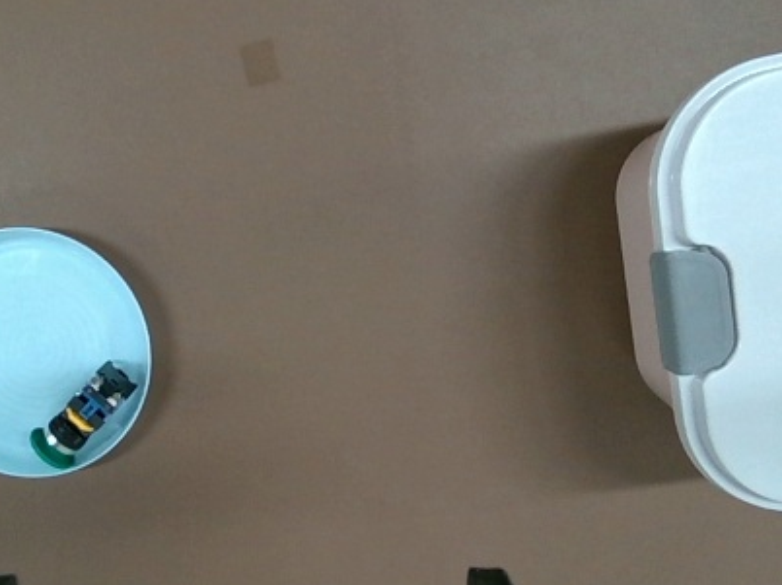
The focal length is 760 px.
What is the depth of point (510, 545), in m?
0.558
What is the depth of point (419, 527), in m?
0.560
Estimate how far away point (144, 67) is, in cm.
53.2
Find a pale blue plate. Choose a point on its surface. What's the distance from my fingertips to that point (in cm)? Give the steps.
Where the fingertips would meet: at (248, 584), depth ≈ 16.4 cm
Pale blue plate: at (20, 311), depth ≈ 55.7 cm
Forward = object depth - fingertip depth = 55.7 - 16.4 = 39.3 cm
Right of the fingertips ≈ -19.4 cm
Down from the fingertips ≈ -5.3 cm
Total distance = sqrt(forward^2 + right^2 + down^2) = sqrt(39.3^2 + (-19.4)^2 + (-5.3)^2) = 44.1 cm
